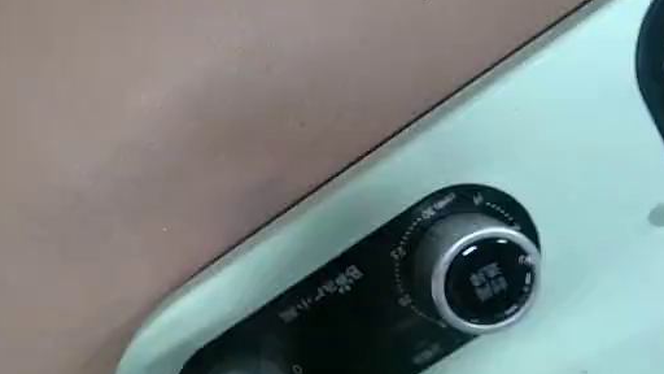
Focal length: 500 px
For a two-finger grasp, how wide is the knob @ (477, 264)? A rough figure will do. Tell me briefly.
Around 4 centimetres, I'd say.
